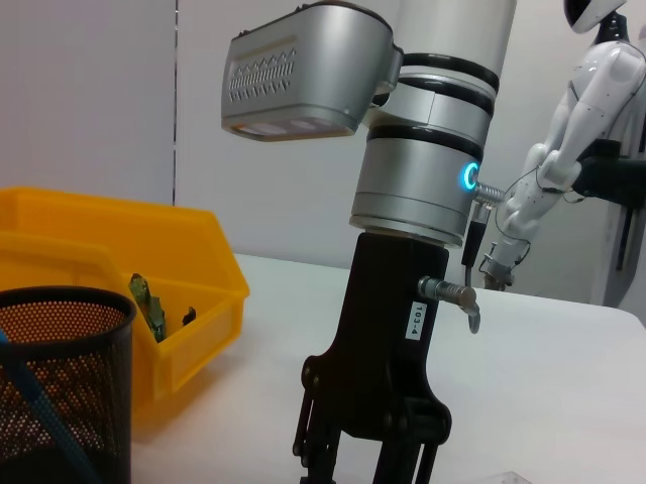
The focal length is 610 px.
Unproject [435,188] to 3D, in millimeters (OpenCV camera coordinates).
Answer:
(53, -25, 272)

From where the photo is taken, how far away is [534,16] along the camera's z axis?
7.742ft

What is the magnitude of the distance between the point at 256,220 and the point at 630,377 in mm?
497

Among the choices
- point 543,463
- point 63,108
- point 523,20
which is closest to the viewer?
point 543,463

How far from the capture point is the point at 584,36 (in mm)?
2338

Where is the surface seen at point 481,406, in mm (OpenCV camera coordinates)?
(124, 122, 465)

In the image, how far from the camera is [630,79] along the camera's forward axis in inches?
71.12

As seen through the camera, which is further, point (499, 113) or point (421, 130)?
point (499, 113)

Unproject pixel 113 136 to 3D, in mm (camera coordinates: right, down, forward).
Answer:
(-245, -131, 749)

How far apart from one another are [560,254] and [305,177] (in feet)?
6.413

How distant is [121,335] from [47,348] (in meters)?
0.034

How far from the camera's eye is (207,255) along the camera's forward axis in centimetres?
49.4

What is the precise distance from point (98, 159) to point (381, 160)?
0.555 meters

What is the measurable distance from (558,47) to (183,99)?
1970 millimetres

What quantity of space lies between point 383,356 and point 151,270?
0.293 m

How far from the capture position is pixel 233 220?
0.861 meters

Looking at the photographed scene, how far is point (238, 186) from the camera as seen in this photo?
2.777 ft

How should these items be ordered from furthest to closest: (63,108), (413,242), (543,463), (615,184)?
1. (615,184)
2. (63,108)
3. (543,463)
4. (413,242)

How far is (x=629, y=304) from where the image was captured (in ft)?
6.497

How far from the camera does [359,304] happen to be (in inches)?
11.09

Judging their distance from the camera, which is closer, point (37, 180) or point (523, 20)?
point (37, 180)

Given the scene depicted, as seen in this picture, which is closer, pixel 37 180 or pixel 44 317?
pixel 44 317

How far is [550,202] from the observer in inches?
74.99
